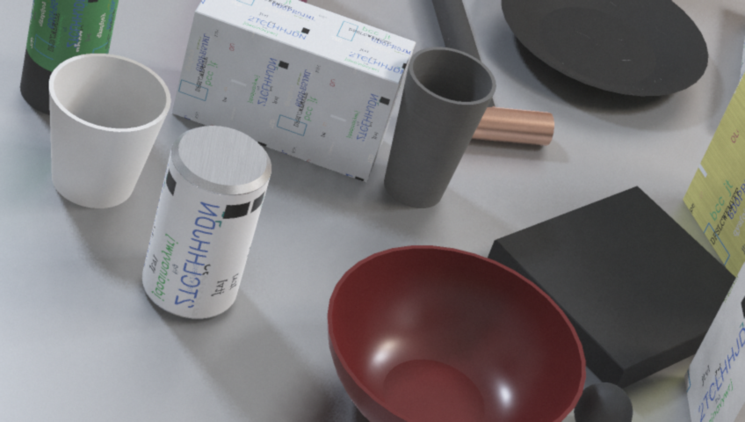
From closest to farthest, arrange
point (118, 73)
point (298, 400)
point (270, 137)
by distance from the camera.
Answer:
point (298, 400) → point (118, 73) → point (270, 137)

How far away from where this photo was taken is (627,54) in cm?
159.7

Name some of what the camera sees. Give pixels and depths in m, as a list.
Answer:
- cup [104,101]: 1.304 m
- box [623,282]: 1.333 m

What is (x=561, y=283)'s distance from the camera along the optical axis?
51.77 inches

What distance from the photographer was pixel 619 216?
4.559 feet

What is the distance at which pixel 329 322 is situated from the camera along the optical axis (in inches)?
46.09

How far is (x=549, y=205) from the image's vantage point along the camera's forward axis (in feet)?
4.65

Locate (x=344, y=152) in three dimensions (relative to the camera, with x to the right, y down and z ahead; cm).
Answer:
(-2.1, -4.4, 137.0)

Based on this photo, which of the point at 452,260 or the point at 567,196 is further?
the point at 567,196

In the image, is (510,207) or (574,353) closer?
(574,353)

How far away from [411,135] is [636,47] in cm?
35.5

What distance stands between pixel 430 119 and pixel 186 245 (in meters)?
0.23

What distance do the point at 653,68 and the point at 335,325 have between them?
518mm

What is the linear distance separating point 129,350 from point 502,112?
0.40 meters

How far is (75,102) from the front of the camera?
4.243 ft

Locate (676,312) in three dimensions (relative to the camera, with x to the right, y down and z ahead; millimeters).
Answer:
(221, 74, 1323)

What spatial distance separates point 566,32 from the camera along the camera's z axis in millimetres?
1597

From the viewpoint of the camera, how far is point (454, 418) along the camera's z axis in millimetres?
1218
